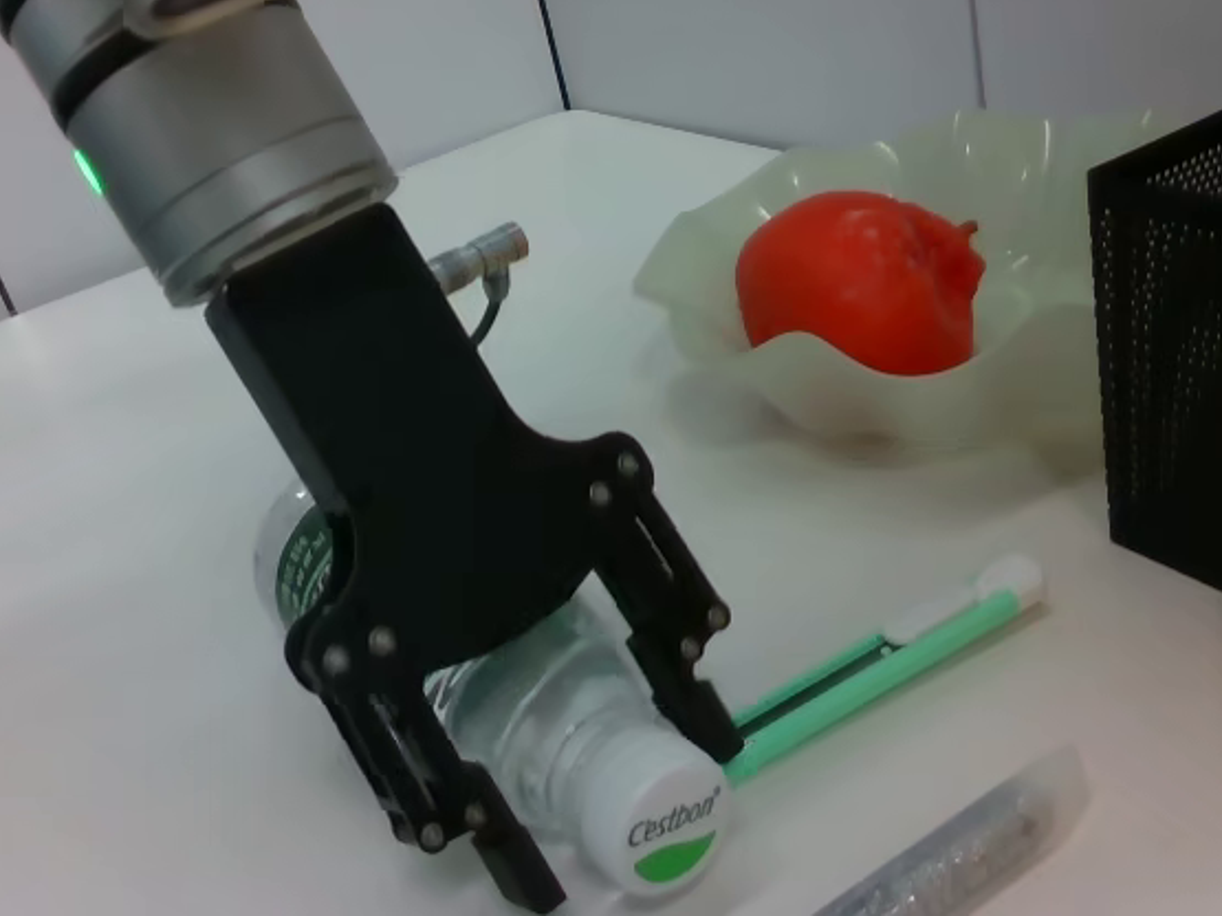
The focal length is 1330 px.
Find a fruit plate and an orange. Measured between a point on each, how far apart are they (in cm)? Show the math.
Fruit plate: pixel (1077, 399), depth: about 40.3 cm
Orange: pixel (859, 282), depth: about 43.4 cm
Gap in the image plane: about 6.9 cm
Depth gap = 43.4 - 40.3 = 3.1 cm
Distance = sqrt(gap in the image plane^2 + depth gap^2) = sqrt(6.9^2 + 3.1^2) = 7.6 cm
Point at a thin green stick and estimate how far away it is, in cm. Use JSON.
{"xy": [877, 668], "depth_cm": 33.7}
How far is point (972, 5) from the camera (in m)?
0.59
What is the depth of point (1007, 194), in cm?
53.9
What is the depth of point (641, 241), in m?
0.69
